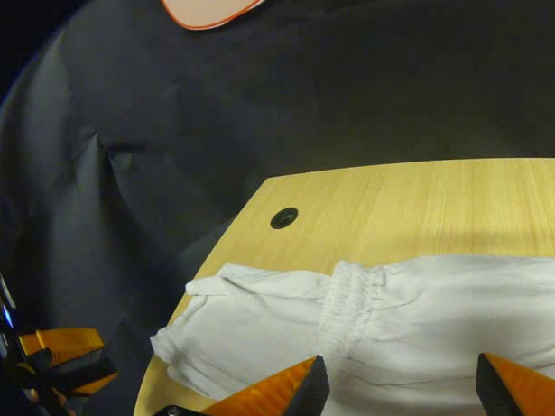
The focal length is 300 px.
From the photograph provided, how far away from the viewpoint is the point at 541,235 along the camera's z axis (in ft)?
0.764

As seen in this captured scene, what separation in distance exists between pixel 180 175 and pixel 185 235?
18.7 centimetres

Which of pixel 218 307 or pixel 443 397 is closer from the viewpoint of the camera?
pixel 443 397

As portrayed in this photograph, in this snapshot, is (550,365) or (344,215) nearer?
(550,365)

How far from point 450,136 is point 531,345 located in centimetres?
36.7

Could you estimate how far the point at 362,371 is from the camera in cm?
21.1

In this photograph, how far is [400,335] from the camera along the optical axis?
222 millimetres

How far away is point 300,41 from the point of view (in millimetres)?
362

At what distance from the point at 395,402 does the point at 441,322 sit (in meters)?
0.096

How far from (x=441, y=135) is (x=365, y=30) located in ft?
0.743

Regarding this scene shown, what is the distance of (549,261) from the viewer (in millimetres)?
187

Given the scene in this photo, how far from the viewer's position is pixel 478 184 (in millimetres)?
355

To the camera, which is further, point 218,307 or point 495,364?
point 218,307

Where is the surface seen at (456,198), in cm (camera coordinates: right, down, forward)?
(25.4, -2.1, 36.0)

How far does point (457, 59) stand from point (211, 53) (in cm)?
39.5

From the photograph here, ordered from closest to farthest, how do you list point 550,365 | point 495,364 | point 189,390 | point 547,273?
point 495,364, point 550,365, point 547,273, point 189,390

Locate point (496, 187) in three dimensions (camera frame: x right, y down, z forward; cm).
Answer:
(31.0, -4.4, 33.0)

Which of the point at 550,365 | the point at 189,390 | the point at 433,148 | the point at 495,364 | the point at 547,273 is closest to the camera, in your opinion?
the point at 495,364

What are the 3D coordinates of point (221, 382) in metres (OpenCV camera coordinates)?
(-0.099, 0.245, 0.317)

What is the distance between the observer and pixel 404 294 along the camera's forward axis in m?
0.255

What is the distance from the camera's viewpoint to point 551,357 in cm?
11.6

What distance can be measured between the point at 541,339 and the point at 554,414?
0.159 metres

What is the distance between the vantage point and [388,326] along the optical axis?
0.768 ft
